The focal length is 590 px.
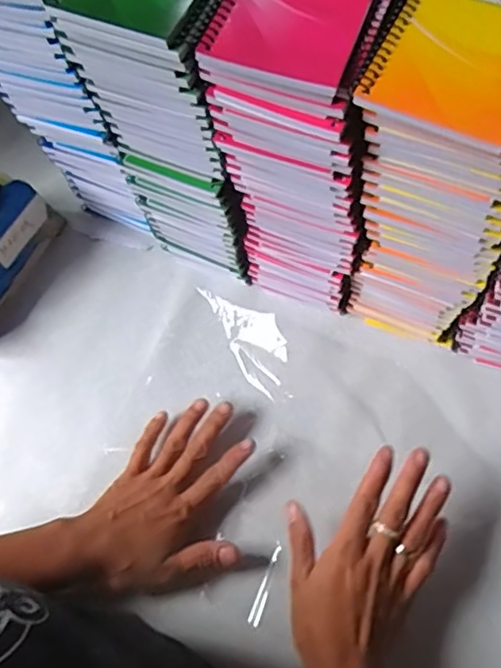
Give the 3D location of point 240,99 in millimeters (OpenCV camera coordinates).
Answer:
(-6, -138, 334)

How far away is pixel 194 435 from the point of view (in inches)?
19.74

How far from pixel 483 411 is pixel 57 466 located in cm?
37.3

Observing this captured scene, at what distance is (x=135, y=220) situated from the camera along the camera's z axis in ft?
1.908

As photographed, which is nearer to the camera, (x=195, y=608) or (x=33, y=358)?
(x=195, y=608)

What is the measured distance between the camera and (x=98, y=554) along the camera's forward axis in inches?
17.64

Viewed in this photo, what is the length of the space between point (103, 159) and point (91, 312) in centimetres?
15.7

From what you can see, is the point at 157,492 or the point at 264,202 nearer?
the point at 264,202

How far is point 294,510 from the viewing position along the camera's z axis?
45.2 centimetres

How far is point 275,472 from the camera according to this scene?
1.670 ft

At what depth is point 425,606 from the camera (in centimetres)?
45.4

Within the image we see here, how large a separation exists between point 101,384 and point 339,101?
348 mm

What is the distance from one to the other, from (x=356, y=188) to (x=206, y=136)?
0.107 metres

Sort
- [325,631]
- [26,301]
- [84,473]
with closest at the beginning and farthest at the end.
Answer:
[325,631] → [84,473] → [26,301]

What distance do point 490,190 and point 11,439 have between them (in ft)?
1.463

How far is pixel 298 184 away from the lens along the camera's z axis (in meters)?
0.389

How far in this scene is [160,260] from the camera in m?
0.588

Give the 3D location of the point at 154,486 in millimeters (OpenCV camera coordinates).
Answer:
(-75, 120, 486)

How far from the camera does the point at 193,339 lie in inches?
21.92

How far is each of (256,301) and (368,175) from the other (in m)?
0.229

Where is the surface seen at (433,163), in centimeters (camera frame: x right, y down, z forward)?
(10.7, -9.9, 32.8)

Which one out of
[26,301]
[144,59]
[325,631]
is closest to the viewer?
[144,59]

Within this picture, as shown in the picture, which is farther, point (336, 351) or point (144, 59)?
point (336, 351)
